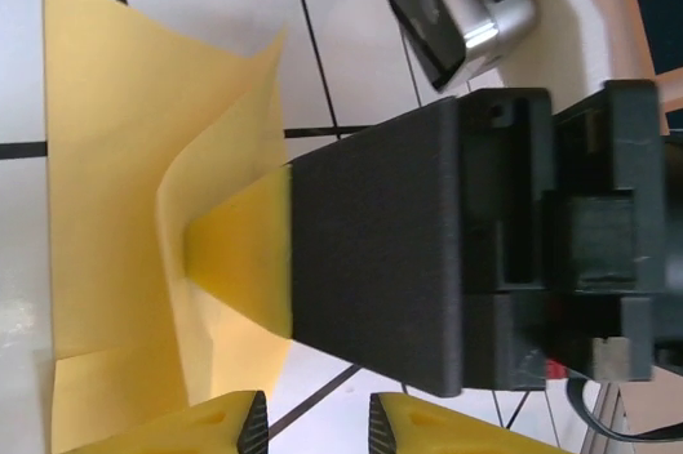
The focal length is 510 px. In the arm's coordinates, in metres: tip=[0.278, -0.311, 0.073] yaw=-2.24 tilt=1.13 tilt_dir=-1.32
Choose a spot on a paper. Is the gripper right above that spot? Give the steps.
Paper: pixel (109, 173)
Spot straight below the gripper: (124, 412)
Gap right in the image ≈ -0.014 m
Gap up in the image ≈ 0.063 m
Image right, in the arm's axes = (cos(yaw), sin(yaw)) = (cos(-2.24), sin(-2.24)) = (-0.620, -0.784)
Image up, in the arm's axes = (-sin(yaw), cos(yaw)) = (0.784, -0.620)
Move = gap right × image right + gap up × image up = -0.014 × (-0.620, -0.784) + 0.063 × (0.784, -0.620) = (0.058, -0.028) m
Target = tip + move = (0.278, -0.311) + (0.058, -0.028) = (0.336, -0.339) m
Length of the move = √(0.058² + (-0.028)²) = 0.064 m
Lined up (within 0.02 m)? 0.064 ≥ 0.02, so no
